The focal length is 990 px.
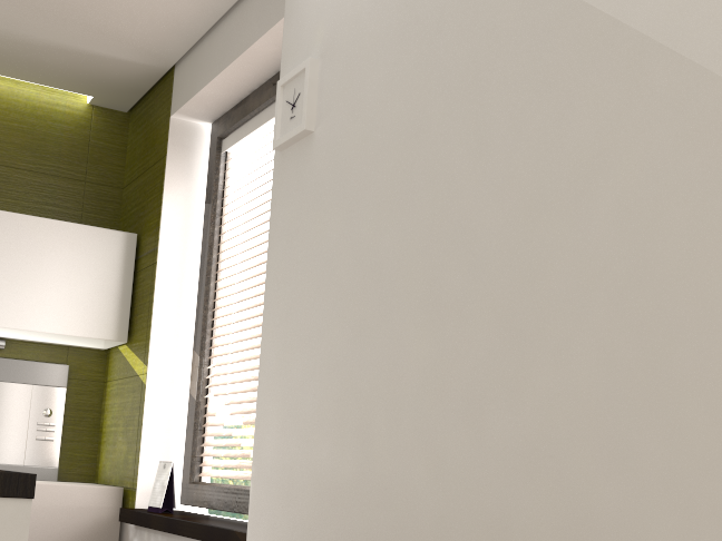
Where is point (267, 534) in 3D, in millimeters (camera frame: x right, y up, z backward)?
(-213, -606, -2229)

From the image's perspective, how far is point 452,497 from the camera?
1643mm

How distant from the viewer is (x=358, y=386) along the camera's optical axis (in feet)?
6.48

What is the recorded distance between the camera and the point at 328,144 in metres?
2.26

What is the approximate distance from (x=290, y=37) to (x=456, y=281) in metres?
1.08

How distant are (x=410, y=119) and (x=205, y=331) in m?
1.81

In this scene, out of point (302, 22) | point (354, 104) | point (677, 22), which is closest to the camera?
point (677, 22)

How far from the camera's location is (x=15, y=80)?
4035 millimetres

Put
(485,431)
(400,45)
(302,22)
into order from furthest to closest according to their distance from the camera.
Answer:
(302,22) > (400,45) > (485,431)

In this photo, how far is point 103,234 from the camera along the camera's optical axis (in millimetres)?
3775

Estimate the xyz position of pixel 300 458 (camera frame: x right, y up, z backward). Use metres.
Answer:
(-0.13, -0.41, -2.15)

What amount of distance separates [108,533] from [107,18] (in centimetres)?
181

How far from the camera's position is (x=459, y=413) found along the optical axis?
166 centimetres

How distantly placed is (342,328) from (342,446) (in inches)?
9.8

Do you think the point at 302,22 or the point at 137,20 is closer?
the point at 302,22

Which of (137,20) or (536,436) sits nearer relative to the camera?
(536,436)

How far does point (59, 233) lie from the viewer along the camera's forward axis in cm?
369

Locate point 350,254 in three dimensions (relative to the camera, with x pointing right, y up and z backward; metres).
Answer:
(-0.02, 0.03, -2.09)

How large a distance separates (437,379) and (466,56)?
0.59 metres

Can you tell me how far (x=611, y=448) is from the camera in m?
1.35

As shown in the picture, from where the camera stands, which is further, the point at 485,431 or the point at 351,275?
the point at 351,275

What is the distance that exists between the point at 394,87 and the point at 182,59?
190 cm

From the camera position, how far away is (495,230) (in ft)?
5.44
